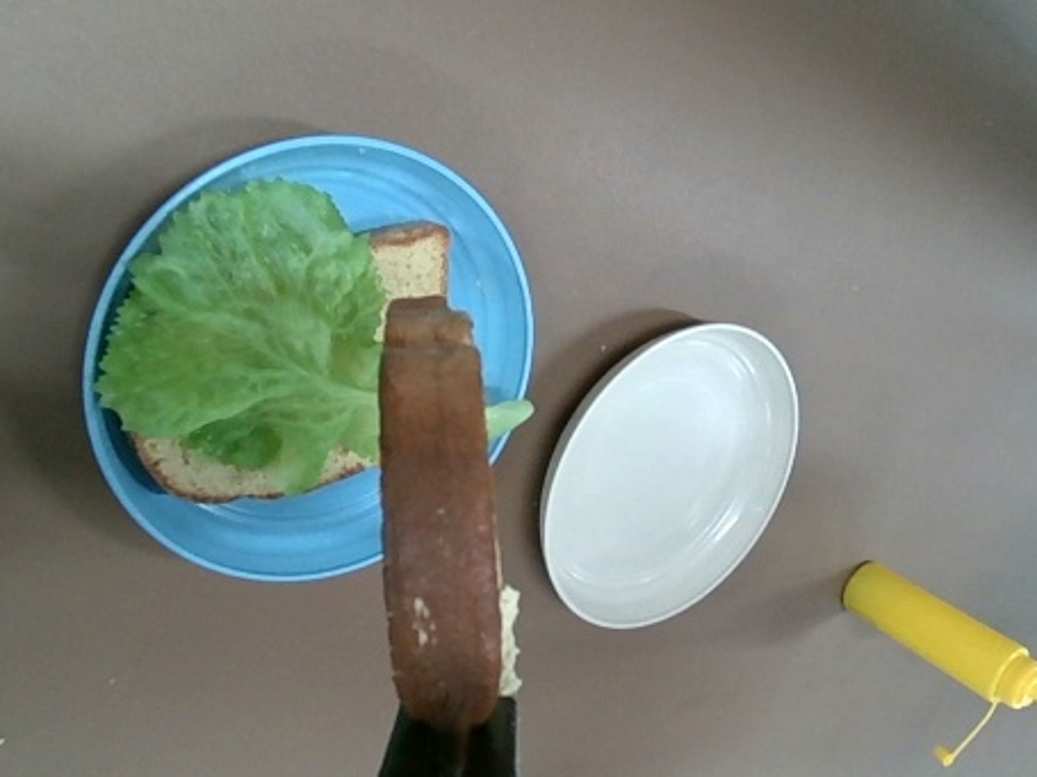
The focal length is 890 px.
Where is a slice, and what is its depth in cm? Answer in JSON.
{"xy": [445, 518], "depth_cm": 13.6}
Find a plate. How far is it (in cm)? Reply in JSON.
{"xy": [279, 536], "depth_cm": 40.3}
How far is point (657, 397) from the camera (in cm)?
52.1
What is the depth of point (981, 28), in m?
0.567
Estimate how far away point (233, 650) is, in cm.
42.9
